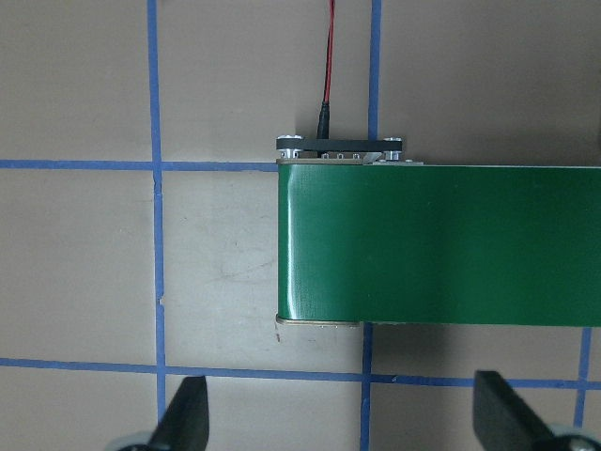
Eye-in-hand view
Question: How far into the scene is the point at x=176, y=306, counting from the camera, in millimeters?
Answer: 504 millimeters

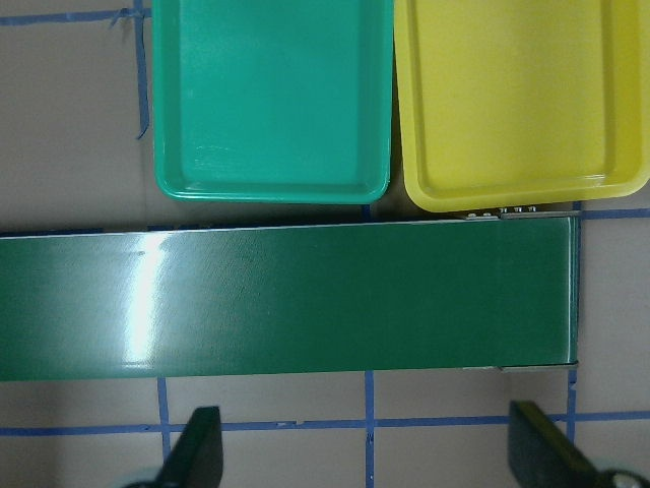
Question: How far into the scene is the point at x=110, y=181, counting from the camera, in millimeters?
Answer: 534 millimeters

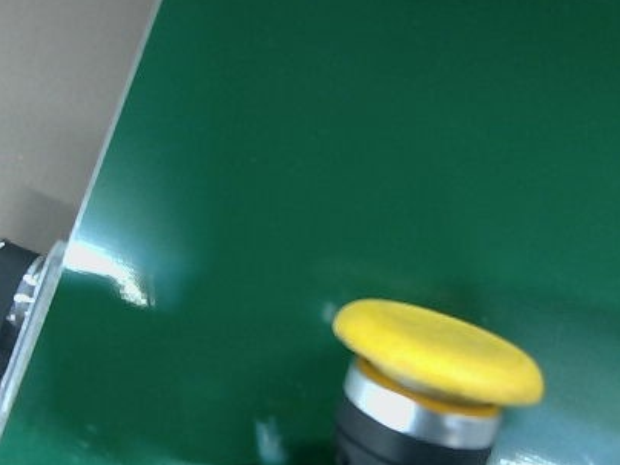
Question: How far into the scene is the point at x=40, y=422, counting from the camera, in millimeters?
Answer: 154 millimeters

